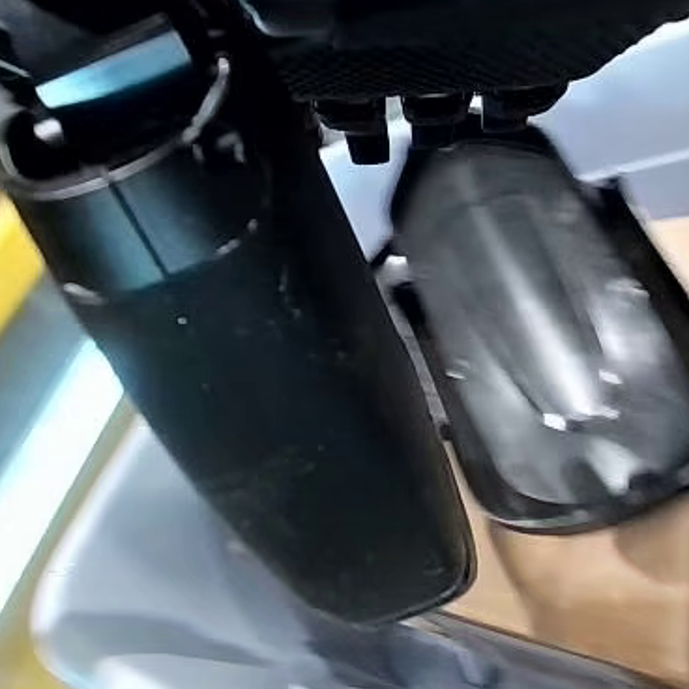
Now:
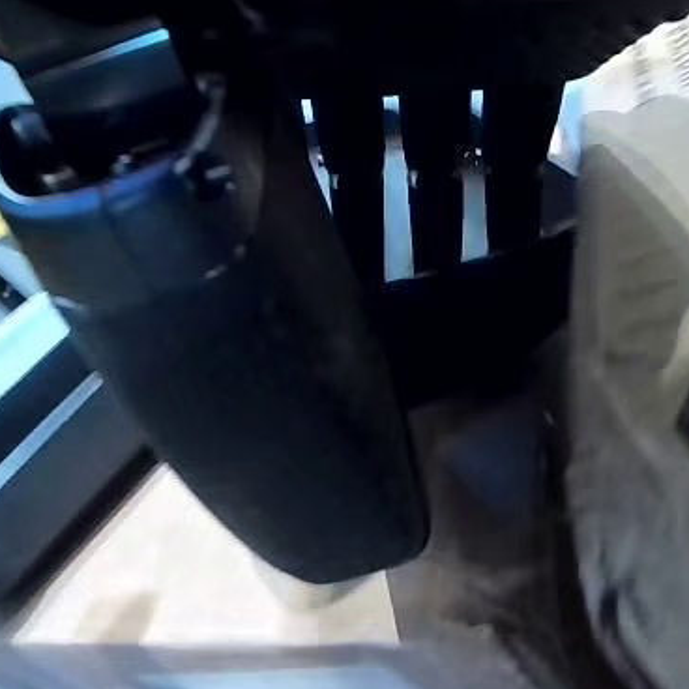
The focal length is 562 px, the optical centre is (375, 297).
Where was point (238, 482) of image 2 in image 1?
on the gripper
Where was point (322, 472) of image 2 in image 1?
on the gripper
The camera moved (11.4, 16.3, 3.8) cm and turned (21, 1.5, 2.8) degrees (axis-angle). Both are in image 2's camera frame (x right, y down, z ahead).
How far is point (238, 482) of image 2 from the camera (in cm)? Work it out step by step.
Same point in image 1: it moves with the camera, so can't triangulate
Estimated depth ~ 7.5 cm
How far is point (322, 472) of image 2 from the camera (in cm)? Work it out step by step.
Same point in image 1: it moves with the camera, so can't triangulate
Estimated depth ~ 7.5 cm
